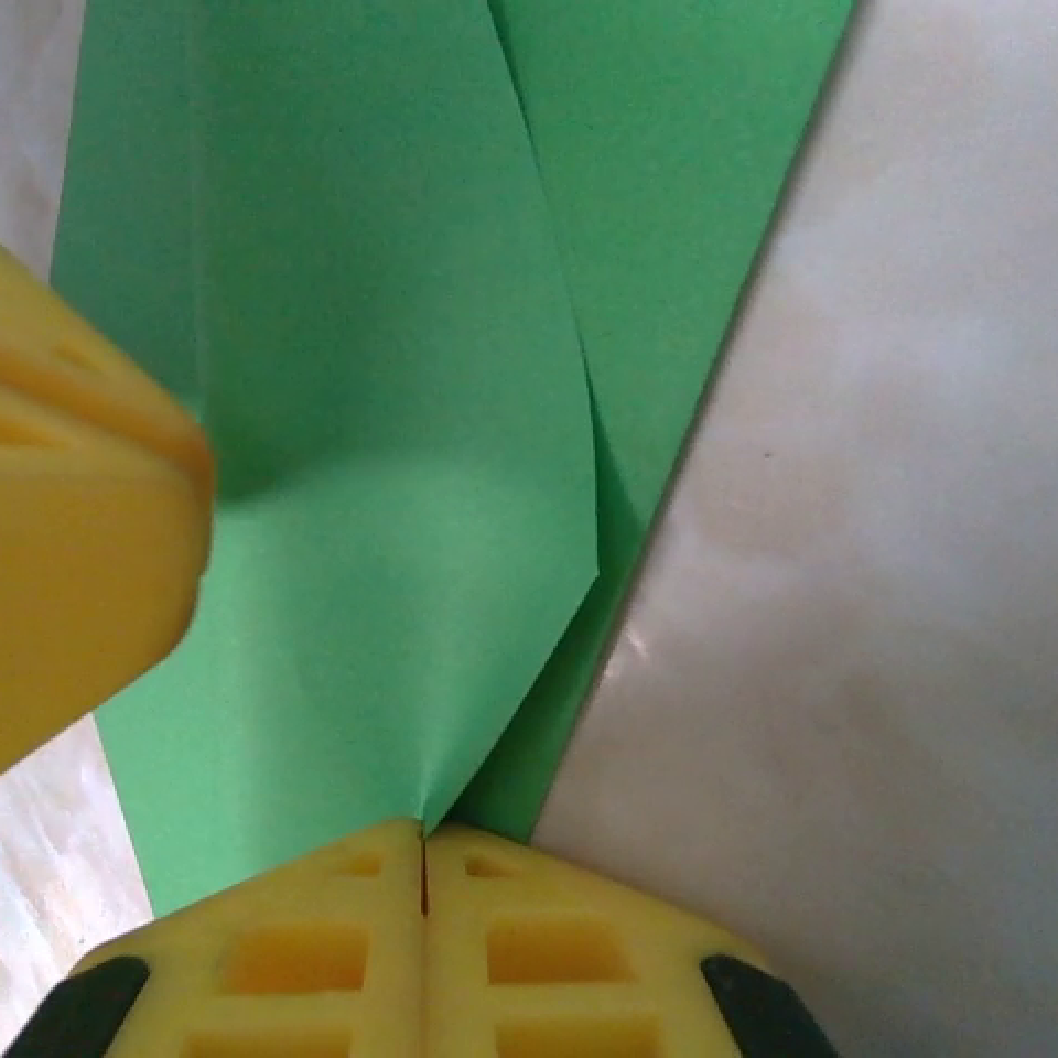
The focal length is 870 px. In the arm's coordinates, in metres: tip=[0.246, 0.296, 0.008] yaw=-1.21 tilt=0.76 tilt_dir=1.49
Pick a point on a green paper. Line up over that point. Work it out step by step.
Green paper: pixel (668, 109)
Where the gripper would land: (430, 861)
Error right in the image ≈ 0.025 m
Error up in the image ≈ 0.071 m
Image right, in the arm's axes = (cos(yaw), sin(yaw)) = (cos(-1.21), sin(-1.21)) = (0.353, -0.936)
Image up, in the arm's axes = (-sin(yaw), cos(yaw)) = (0.936, 0.353)
Move = error right × image right + error up × image up = 0.025 × (0.353, -0.936) + 0.071 × (0.936, 0.353) = (0.075, 0.002) m
Goal = tip + move = (0.246, 0.296) + (0.075, 0.002) = (0.321, 0.298) m
Length of the move = √(0.075² + 0.002²) = 0.075 m
Lined up already (within 0.02 m)? 0.075 ≥ 0.02, so no
